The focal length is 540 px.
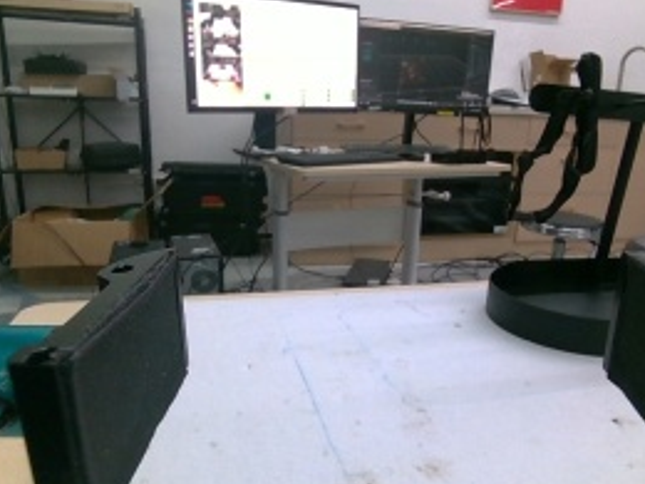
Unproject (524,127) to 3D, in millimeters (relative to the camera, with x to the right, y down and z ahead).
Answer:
(1080, -609, 2844)

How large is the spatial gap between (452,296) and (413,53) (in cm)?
164.6

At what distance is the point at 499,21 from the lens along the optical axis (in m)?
3.239

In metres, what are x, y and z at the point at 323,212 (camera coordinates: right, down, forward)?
(0.006, -0.110, 2.016)

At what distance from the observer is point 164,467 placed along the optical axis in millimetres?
262

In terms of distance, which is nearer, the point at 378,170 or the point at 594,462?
the point at 594,462

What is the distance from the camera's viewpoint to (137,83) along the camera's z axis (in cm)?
277.2

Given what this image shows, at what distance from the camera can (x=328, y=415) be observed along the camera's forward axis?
309mm

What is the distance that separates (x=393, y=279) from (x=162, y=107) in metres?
1.578

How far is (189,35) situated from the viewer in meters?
1.604

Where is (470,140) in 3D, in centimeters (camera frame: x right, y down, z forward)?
(77.3, -53.1, 280.0)

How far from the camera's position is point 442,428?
0.299 meters

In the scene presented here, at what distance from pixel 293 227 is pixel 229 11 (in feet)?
2.444

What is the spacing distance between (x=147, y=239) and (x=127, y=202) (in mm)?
389

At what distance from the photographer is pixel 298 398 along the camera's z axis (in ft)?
1.078

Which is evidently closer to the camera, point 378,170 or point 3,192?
point 378,170

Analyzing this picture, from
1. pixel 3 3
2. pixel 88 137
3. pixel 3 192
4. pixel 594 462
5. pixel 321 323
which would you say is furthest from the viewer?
pixel 88 137

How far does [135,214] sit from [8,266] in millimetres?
737

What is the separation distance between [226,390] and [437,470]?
13.9 centimetres

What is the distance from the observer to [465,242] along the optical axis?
2.991 m

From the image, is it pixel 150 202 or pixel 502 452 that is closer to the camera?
pixel 502 452

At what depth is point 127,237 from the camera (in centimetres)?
235.7

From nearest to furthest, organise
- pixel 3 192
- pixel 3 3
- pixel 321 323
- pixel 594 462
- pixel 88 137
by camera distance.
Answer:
pixel 594 462 → pixel 321 323 → pixel 3 3 → pixel 3 192 → pixel 88 137
